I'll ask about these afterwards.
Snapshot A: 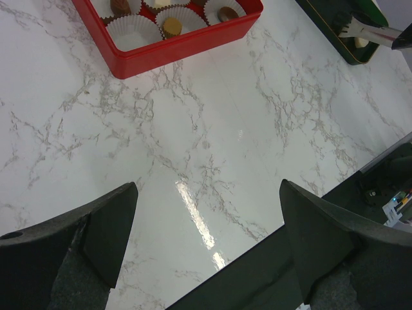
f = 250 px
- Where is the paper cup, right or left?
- left
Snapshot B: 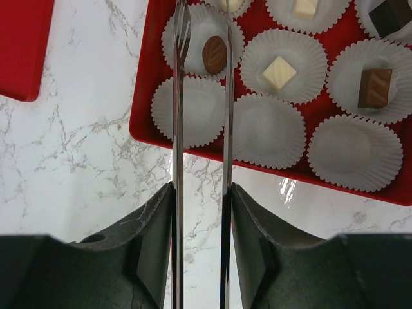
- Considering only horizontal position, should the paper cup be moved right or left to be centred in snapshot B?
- left
